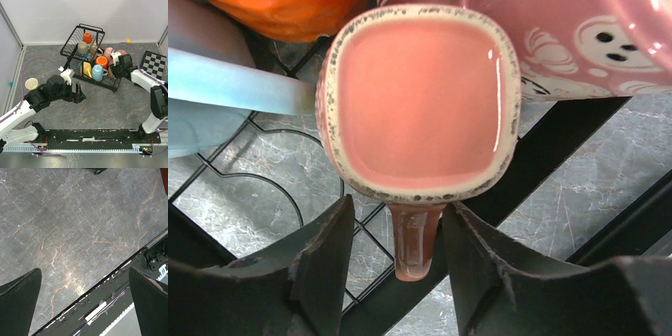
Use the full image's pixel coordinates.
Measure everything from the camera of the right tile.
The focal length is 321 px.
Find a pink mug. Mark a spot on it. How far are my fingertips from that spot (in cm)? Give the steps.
Where the fingertips would meet: at (397, 202), depth ≈ 15.0 cm
Pink mug: at (422, 98), depth ≈ 8.0 cm
Ahead = object depth - fingertip depth = 8.0 - 15.0 = -7.0 cm
Right of the fingertips ≈ 0.7 cm
Down from the fingertips ≈ -3.4 cm
Straight-line distance = √(ahead² + right² + down²) = √((-7.0)² + 0.7² + (-3.4)²) = 7.8 cm
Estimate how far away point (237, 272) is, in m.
0.062
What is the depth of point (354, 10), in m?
0.157
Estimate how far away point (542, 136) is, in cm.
17.7
